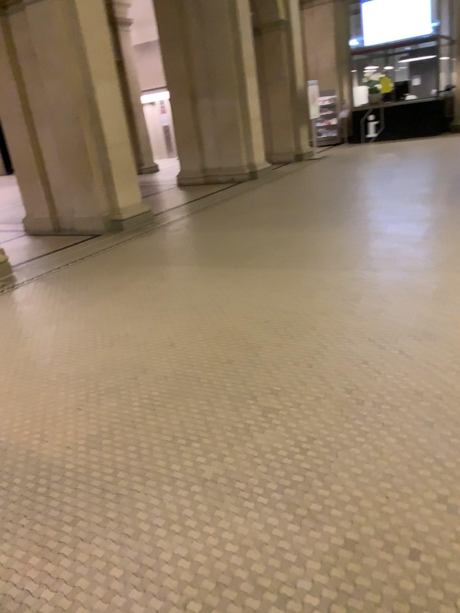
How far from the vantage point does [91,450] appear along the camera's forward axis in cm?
233

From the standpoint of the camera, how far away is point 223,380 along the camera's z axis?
2.77m

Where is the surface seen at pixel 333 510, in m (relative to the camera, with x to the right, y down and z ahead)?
(0.37, 0.74, 1.78)

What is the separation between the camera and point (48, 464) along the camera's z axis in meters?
2.27

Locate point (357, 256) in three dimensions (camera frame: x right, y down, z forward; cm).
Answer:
(115, -39, 453)

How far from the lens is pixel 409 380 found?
2.51 meters

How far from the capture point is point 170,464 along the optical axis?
2.16 metres

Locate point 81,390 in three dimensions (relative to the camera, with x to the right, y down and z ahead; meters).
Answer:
(-0.84, 0.52, 2.88)

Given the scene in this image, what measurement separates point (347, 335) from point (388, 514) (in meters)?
1.46

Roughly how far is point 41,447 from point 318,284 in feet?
7.86

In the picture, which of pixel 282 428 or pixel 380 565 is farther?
pixel 282 428

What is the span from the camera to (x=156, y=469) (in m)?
2.14

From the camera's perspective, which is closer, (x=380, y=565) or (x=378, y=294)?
(x=380, y=565)

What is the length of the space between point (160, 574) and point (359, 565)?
2.08 ft

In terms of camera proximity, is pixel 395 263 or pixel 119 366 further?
pixel 395 263

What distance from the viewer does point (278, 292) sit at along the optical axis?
3.95 metres

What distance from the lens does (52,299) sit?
15.0 ft

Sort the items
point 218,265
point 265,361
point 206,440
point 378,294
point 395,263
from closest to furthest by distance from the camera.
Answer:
point 206,440 < point 265,361 < point 378,294 < point 395,263 < point 218,265

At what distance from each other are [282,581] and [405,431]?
2.92ft

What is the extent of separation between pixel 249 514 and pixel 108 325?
227 centimetres

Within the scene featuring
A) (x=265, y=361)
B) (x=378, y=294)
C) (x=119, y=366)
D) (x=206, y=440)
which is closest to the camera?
(x=206, y=440)

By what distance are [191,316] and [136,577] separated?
223cm

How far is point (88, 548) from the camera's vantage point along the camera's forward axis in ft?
5.81
